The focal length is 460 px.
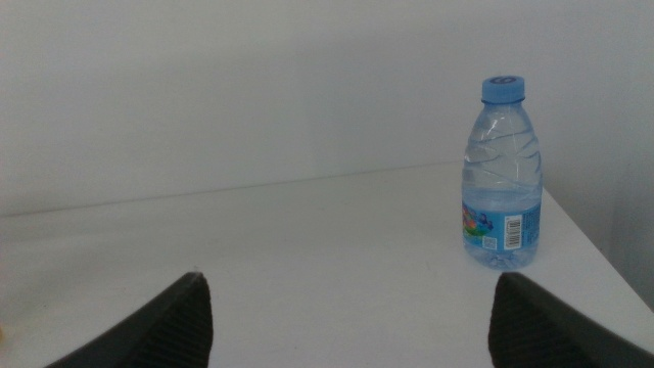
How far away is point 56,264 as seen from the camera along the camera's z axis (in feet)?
1.72

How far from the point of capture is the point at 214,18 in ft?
1.88

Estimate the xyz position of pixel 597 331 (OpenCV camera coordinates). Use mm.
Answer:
(50, 27, 86)

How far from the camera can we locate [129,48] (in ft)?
1.94

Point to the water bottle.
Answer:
(500, 179)

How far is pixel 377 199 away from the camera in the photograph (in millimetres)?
573

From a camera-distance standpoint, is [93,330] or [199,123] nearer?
[93,330]

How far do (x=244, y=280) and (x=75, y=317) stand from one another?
158 millimetres

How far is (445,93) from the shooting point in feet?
1.98

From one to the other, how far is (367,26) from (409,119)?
0.13m

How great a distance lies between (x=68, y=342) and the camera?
0.40 m

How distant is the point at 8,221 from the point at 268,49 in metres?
0.43

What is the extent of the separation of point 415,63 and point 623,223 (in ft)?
1.18

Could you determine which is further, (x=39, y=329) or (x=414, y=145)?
(x=414, y=145)

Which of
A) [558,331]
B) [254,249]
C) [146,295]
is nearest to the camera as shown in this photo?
[558,331]

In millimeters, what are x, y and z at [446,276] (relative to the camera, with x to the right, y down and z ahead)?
(108, 84, 419)

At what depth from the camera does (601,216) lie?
0.67 metres

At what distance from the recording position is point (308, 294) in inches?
16.51
